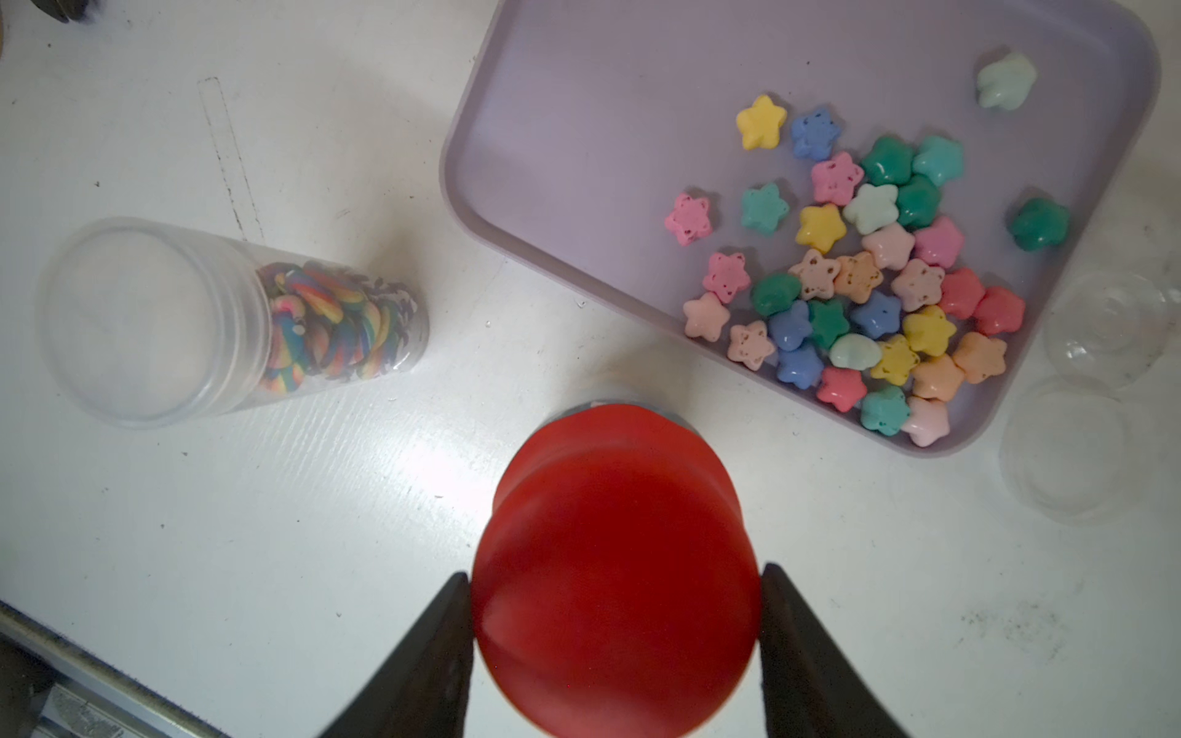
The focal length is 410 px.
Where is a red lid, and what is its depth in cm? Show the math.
Location: (608, 486)
Endpoints: (473, 570), (758, 570)
Size in pixels = 758 − 473 = 285 px
Actual size ≈ 6.3 cm
Depth = focal length × actual size / size in pixels = 410 × 6.3 / 285 = 9.1 cm
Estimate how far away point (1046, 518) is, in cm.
22.5
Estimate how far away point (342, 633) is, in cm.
24.6
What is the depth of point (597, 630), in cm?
8.7
